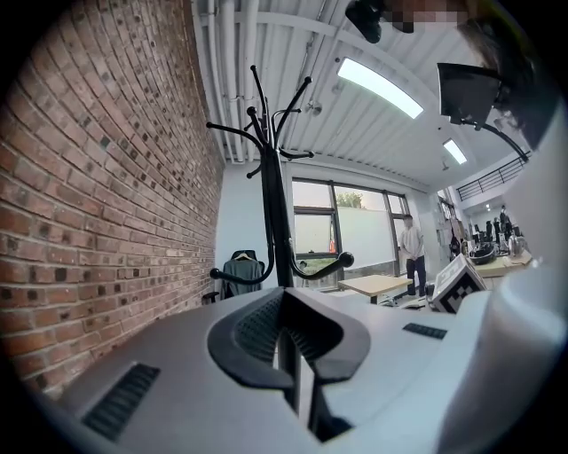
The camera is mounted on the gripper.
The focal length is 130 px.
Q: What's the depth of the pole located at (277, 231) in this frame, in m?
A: 0.270 metres.
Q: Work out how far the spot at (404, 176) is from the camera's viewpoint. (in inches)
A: 113.0 inches.
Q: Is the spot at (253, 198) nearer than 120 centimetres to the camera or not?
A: No.
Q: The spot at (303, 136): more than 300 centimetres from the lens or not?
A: No.
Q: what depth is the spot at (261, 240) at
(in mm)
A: 1901 millimetres.
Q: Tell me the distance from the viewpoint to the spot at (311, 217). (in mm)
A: 2516 millimetres.
